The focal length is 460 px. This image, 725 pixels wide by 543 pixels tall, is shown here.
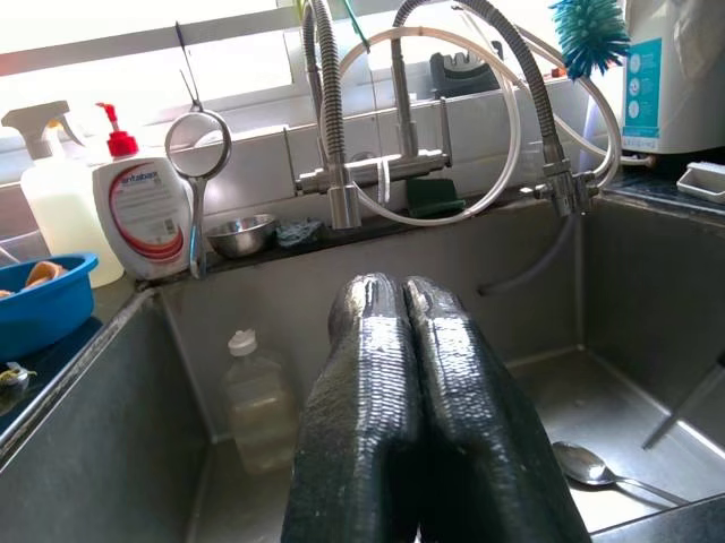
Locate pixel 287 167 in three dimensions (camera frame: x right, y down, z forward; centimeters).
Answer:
(-9.7, -12.3, 55.0)

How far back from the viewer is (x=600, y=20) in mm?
415

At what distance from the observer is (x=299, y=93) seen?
2.039ft

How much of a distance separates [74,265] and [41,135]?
0.16 m

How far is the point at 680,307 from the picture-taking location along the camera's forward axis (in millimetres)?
438

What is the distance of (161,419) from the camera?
0.45 meters

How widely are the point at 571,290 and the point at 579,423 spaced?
0.18 metres

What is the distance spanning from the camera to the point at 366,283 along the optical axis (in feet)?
0.29

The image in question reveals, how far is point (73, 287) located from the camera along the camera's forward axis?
0.38 meters

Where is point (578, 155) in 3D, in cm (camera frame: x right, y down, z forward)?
(25.8, -13.8, 54.5)

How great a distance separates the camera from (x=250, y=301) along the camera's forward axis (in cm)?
54.1

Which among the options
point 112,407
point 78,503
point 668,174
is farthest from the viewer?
point 668,174

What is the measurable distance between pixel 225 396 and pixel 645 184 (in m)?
0.52

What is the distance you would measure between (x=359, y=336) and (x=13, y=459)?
28.2 centimetres

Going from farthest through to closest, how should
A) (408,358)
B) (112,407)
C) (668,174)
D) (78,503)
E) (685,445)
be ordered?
(668,174)
(685,445)
(112,407)
(78,503)
(408,358)

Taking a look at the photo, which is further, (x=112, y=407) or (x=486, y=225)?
(x=486, y=225)

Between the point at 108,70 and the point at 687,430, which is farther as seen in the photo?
the point at 108,70

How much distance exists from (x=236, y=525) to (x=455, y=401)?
0.49 meters

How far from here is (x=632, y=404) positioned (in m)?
0.52

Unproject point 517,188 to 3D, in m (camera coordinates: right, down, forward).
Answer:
(0.196, -0.105, 0.587)

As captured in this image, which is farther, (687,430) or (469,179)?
(469,179)

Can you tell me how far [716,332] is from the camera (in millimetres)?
405

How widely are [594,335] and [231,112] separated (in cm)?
57.0
